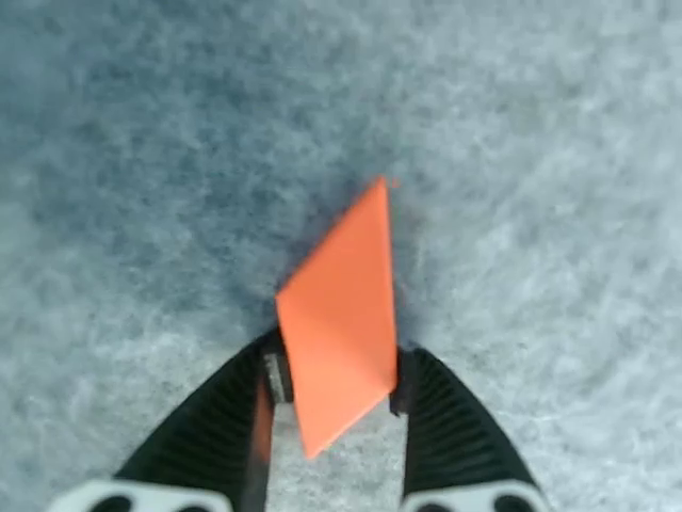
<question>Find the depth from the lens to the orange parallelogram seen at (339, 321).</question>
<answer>9.5 cm, roughly.</answer>
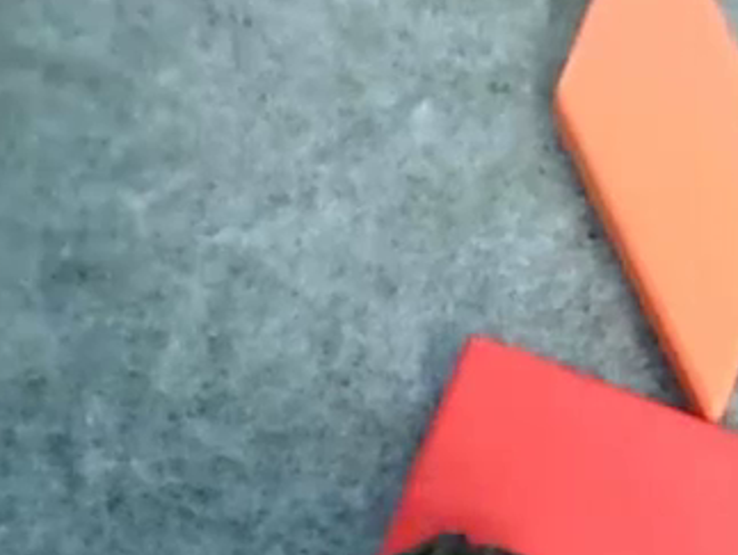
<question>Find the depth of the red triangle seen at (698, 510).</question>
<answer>12.2 cm, roughly.</answer>
